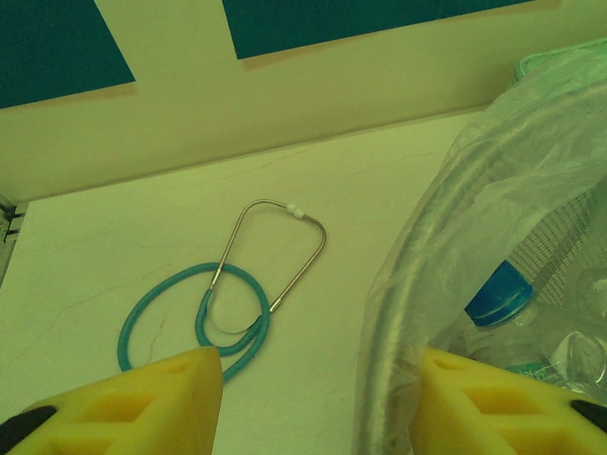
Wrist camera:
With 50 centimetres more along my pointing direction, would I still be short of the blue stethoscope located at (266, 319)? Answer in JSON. {"estimate": false}
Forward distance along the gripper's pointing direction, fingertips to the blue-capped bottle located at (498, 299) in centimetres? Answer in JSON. {"estimate_cm": 6.6}
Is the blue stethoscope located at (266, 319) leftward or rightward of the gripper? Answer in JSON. {"estimate": "left"}
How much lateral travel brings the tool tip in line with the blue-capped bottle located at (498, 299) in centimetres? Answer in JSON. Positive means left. {"left_cm": -8.4}
